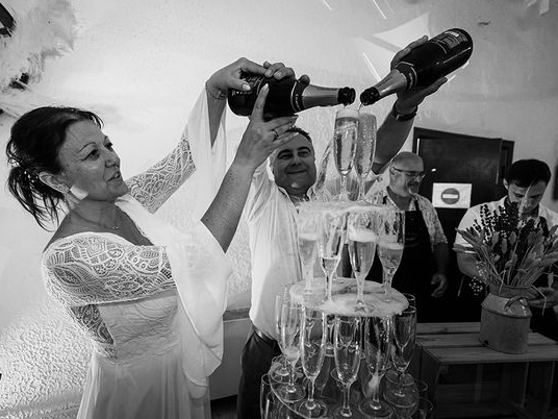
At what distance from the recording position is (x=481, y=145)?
3.96 metres

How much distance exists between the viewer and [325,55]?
306 cm

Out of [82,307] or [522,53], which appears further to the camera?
[522,53]

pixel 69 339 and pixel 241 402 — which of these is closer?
pixel 241 402

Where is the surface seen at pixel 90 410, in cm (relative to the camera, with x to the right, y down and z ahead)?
(-62, 66, 121)

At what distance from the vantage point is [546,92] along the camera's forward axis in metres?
4.51

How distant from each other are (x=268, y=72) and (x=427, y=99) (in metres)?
3.11

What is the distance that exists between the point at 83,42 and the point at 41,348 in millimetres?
1836

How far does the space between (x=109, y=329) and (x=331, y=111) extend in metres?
2.45

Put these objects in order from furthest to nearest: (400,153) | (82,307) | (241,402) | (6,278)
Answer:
(400,153) > (6,278) > (241,402) > (82,307)

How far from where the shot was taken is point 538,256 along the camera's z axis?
4.07ft

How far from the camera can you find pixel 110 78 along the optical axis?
228cm

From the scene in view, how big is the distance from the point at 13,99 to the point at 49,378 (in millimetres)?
1655

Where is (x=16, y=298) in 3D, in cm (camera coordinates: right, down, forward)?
(-155, 52, 216)

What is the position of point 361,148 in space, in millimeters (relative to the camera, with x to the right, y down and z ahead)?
(198, -146, 930)

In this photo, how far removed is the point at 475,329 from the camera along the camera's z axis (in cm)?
143

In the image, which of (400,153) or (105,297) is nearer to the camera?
(105,297)

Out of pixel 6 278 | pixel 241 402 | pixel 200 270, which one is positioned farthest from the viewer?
pixel 6 278

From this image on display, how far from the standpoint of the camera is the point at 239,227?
2.78m

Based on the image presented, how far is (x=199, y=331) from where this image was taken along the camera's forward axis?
101 centimetres

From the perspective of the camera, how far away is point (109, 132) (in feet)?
7.60

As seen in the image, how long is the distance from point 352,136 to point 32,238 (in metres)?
2.11

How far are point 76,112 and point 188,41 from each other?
153 cm
